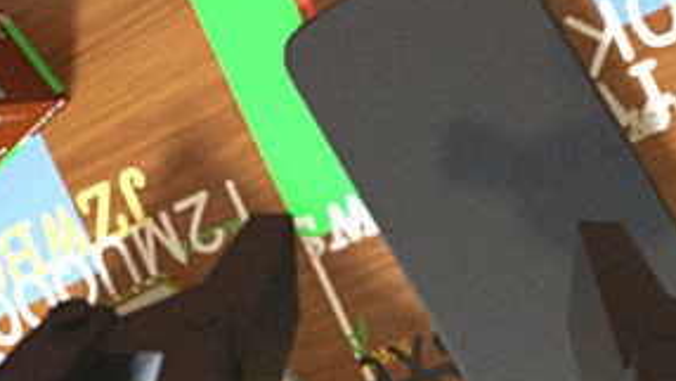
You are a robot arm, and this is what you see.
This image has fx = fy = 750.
(1) Give the depth of the phone at <488, 173> relative to the camera.
A. 0.10 metres
B. 0.20 metres
Solution: B
(2) From this vantage point, how far off is pixel <476, 216>?
A. 0.07 metres
B. 0.20 metres
C. 0.10 metres
D. 0.14 metres
Solution: B
(3) Are the camera and pixel <561, 178> separated by more than 0.25 metres?
A. Yes
B. No
Solution: B
(4) Give me the depth of pixel <488, 188>.
A. 0.20 metres
B. 0.87 metres
C. 0.09 metres
D. 0.41 metres
Solution: A
(5) I'd like the distance from the camera to pixel <187, 39>.
A. 0.13 metres
B. 0.23 metres
Solution: B
